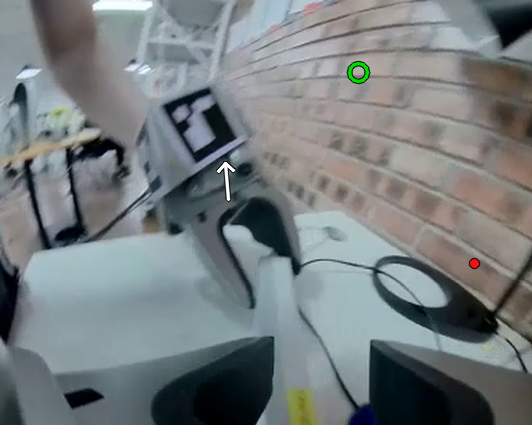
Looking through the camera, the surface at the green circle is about 41.1 cm away.
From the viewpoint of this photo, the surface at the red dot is 21.6 cm away.
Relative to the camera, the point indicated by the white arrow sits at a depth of 18.9 cm.
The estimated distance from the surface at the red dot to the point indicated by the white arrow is 37.8 cm.
